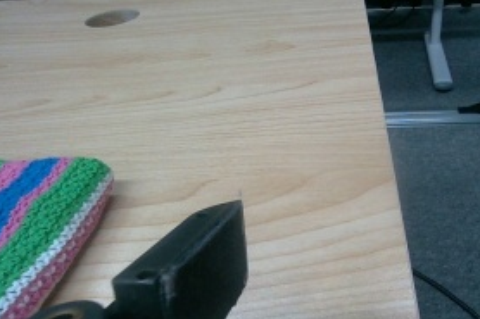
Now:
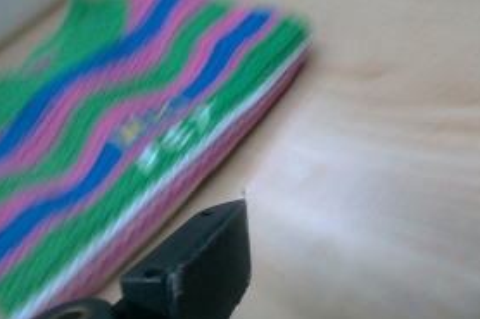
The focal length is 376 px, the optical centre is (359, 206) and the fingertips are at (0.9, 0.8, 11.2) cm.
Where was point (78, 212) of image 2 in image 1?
out of view
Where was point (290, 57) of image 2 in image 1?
[93, 195]
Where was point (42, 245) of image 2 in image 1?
out of view
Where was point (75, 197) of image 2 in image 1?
out of view
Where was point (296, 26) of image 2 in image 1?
[92, 165]
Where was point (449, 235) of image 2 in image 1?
[312, 311]
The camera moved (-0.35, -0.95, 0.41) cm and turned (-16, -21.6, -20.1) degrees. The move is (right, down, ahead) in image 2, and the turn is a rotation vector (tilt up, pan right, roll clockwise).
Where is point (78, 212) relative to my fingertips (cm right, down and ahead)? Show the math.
Match in image 1: out of view, so can't triangulate
Depth by eye ≈ 13.6 cm
Right of the camera = (x − centre x) × depth / focal length = (78 − 359) × 13.6 / 376 = -10.2 cm
Down from the camera = (y − centre y) × depth / focal length = (212 − 206) × 13.6 / 376 = 0.2 cm
Offset = (right, down, depth) − fingertips = (-10.2, 0.2, 13.6) − (0.9, 0.8, 11.2) = (-11.1, -0.6, 2.4) cm
Would closing now pinch that exact spot? no
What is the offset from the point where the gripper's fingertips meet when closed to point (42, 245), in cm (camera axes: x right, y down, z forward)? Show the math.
Match in image 1: out of view, so can't triangulate
Depth by eye ≈ 12.9 cm
Right of the camera = (x − centre x) × depth / focal length = (42 − 359) × 12.9 / 376 = -10.9 cm
Down from the camera = (y − centre y) × depth / focal length = (245 − 206) × 12.9 / 376 = 1.3 cm
Offset = (right, down, depth) − fingertips = (-10.9, 1.3, 12.9) − (0.9, 0.8, 11.2) = (-11.8, 0.5, 1.7) cm
Would closing now pinch that exact spot? no
